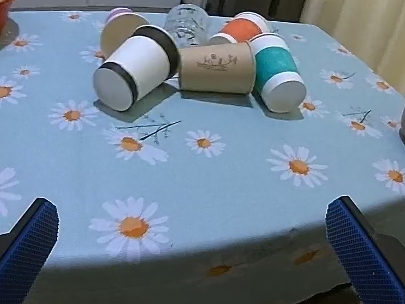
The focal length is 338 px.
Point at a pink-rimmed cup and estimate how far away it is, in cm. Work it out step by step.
Location: (119, 27)
Endpoints: (100, 43), (136, 12)
Size in pixels = sqrt((136 - 100)^2 + (43 - 12)^2) = 48 px
Real size ≈ 6.3 cm
Distance = focal length * real size / size in pixels = 338 * 6.3 / 48 = 44.4 cm
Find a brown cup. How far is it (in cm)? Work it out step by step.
Location: (218, 67)
Endpoints: (178, 68), (255, 68)
Size in pixels = 255 - 178 = 77 px
Real size ≈ 9.1 cm
Distance = focal length * real size / size in pixels = 338 * 9.1 / 77 = 39.9 cm
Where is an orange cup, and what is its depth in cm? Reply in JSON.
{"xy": [242, 29], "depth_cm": 48.2}
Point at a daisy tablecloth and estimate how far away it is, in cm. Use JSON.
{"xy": [138, 174], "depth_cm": 29.7}
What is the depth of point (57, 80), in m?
0.398
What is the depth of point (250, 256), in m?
0.271
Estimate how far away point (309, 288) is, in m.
0.404
